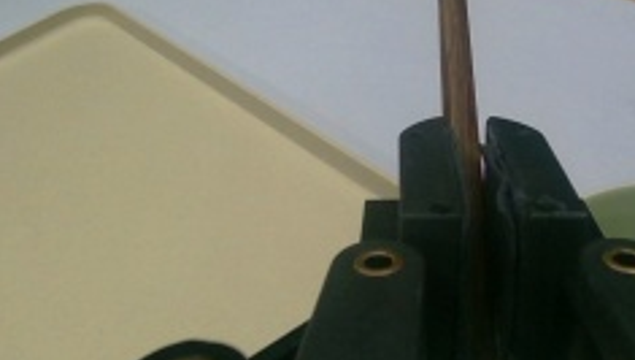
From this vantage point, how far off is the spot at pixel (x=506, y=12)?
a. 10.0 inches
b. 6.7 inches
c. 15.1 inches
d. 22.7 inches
c. 15.1 inches
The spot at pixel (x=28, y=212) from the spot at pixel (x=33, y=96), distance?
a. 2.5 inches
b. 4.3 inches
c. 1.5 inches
b. 4.3 inches
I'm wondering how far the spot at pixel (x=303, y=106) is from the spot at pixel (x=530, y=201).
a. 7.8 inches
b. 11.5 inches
b. 11.5 inches
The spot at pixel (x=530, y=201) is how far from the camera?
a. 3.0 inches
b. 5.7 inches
a. 3.0 inches
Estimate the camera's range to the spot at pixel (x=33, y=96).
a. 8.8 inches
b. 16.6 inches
b. 16.6 inches
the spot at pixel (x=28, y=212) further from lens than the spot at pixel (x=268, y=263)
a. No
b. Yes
b. Yes
